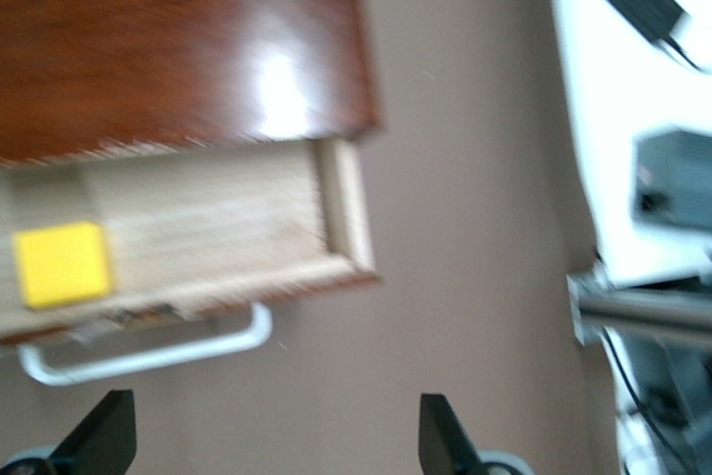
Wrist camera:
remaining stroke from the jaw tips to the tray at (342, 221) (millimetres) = 221
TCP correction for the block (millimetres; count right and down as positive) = [-154, -17]
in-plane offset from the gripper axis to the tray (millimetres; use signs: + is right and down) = [+35, -40]
